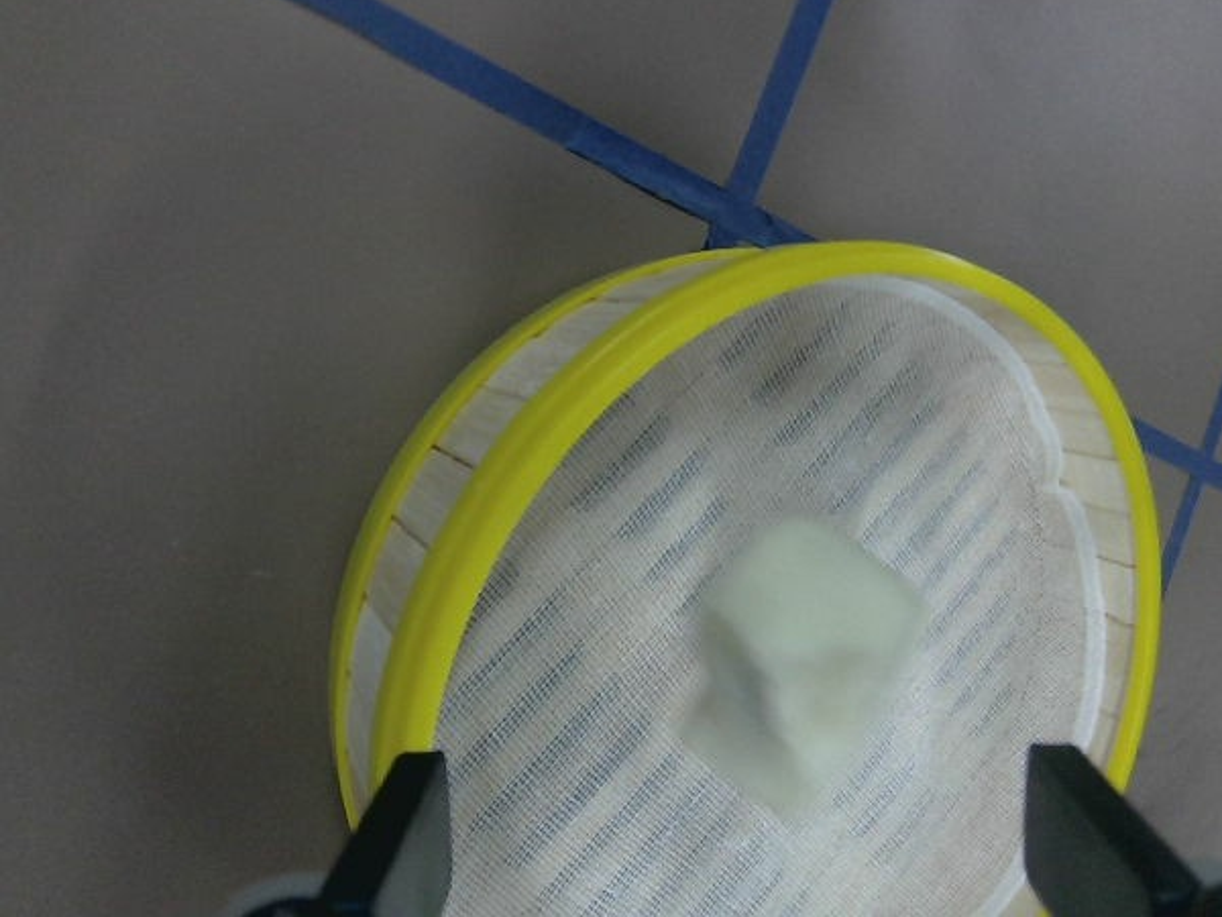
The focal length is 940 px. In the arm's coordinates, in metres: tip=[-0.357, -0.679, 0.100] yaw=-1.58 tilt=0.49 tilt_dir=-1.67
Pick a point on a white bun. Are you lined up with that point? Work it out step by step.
White bun: pixel (803, 653)
Going straight down, the gripper lands at: (573, 641)
Error right in the picture ≈ 0.063 m
Error up in the picture ≈ -0.013 m
Picture right, in the arm's axes = (cos(yaw), sin(yaw)) = (cos(-1.58), sin(-1.58)) = (-0.009, -1.000)
Picture up, in the arm's axes = (-sin(yaw), cos(yaw)) = (1.000, -0.009)
Move = error right * picture right + error up * picture up = 0.063 * (-0.009, -1.000) + (-0.013) * (1.000, -0.009) = (-0.014, -0.063) m
Target = tip + move = (-0.357, -0.679) + (-0.014, -0.063) = (-0.371, -0.742) m
Length of the move = sqrt((-0.014)^2 + (-0.063)^2) = 0.065 m
Lined up (within 0.02 m)? 0.065 >= 0.02, so no
